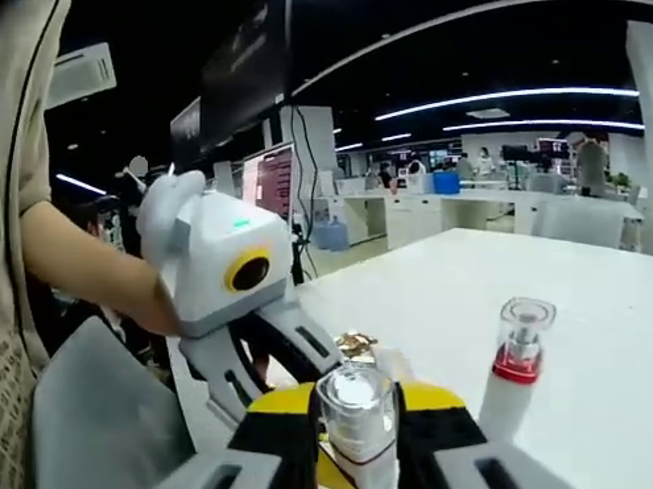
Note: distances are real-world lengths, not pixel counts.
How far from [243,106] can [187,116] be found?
1079 millimetres

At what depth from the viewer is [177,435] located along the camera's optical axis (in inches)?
10.09

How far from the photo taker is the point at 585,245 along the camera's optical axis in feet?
2.18

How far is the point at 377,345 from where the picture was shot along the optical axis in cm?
40.6

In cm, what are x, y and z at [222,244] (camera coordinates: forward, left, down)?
(12.1, 4.8, 0.0)

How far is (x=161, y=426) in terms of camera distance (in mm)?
250

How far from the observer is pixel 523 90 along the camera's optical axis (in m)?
3.12

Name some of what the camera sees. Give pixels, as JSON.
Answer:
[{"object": "clear-capped bottle", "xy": [360, 430]}]

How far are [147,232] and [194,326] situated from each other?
0.180 feet

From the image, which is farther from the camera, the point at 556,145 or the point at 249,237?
the point at 556,145

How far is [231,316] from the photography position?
0.15 m

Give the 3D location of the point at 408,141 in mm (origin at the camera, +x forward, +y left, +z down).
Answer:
(5135, -1591, -2094)

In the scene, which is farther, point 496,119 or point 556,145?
point 496,119

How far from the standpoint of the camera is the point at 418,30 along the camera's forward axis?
2254 mm

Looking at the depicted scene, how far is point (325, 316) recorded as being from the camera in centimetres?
54.1

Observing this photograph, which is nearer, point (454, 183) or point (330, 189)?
point (454, 183)

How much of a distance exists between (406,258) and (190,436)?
29.22 inches

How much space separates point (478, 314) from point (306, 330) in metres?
0.40
